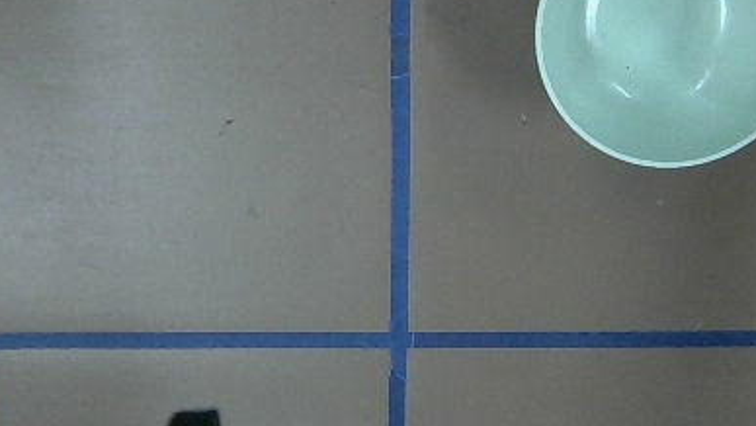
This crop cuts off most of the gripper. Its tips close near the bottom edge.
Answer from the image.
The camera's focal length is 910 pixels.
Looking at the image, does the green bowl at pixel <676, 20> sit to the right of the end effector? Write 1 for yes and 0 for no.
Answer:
1
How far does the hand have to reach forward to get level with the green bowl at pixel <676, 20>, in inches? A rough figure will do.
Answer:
13 in.
